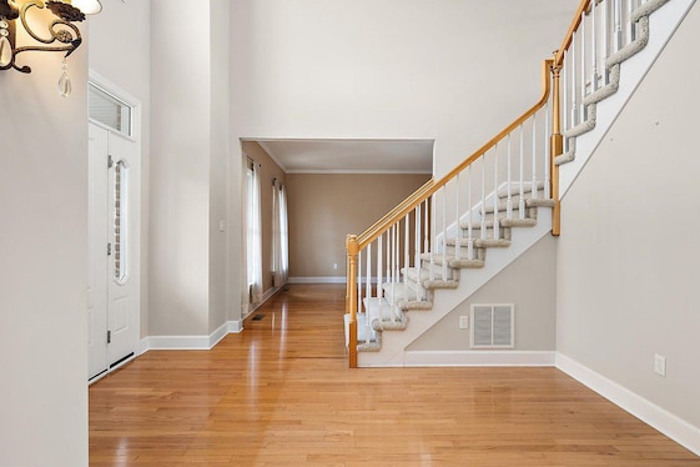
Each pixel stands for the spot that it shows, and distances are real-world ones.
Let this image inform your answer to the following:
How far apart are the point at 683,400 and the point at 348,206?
26.7 feet

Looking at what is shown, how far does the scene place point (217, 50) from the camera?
4679 millimetres

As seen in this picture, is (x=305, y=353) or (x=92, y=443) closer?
(x=92, y=443)

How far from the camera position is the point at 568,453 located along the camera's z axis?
2.35 meters

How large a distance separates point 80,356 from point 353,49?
447 cm

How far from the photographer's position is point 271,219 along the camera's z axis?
8.18 m

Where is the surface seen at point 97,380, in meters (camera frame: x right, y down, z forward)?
(-2.03, 1.18, 3.50)

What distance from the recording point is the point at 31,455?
1419mm

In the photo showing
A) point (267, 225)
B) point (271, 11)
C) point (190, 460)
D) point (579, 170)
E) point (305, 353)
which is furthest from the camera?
point (267, 225)

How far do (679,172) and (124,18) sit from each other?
4.47 m

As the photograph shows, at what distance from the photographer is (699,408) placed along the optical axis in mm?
2314

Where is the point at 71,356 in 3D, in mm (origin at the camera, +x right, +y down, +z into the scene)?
(-1018, 449, 1586)

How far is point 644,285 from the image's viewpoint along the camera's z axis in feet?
9.01

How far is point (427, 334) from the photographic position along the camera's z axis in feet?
12.6

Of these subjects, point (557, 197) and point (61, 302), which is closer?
point (61, 302)

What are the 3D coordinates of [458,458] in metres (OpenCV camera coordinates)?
(0.57, 1.19, 2.30)

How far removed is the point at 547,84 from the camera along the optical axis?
3.99 metres

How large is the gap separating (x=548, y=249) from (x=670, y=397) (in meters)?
1.55

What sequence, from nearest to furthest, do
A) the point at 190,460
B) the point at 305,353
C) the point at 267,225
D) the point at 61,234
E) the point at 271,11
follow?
the point at 61,234 < the point at 190,460 < the point at 305,353 < the point at 271,11 < the point at 267,225

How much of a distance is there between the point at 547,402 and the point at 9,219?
322 cm

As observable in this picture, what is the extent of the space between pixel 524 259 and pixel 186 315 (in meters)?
3.33

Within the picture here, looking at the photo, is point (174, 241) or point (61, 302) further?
point (174, 241)

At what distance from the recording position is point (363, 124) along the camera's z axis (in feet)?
16.6
